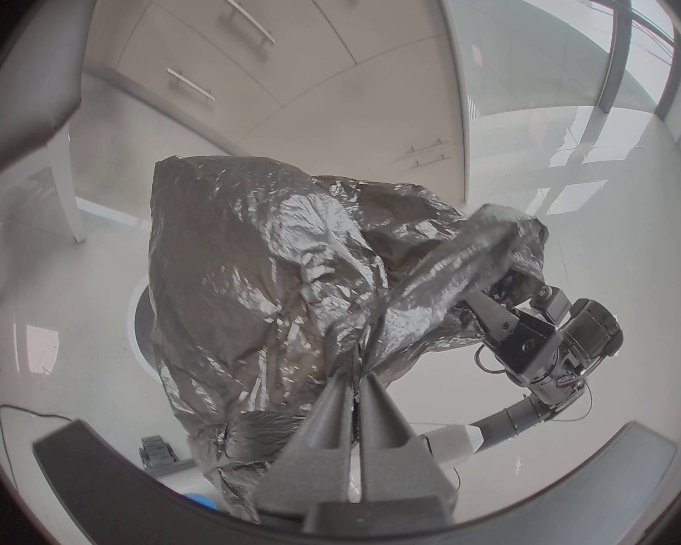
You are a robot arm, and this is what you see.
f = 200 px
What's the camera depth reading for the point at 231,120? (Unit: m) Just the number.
0.458
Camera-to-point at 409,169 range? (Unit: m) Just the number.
0.690
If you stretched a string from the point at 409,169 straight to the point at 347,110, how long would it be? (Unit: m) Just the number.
0.342
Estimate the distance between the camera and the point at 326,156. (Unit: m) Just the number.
0.642
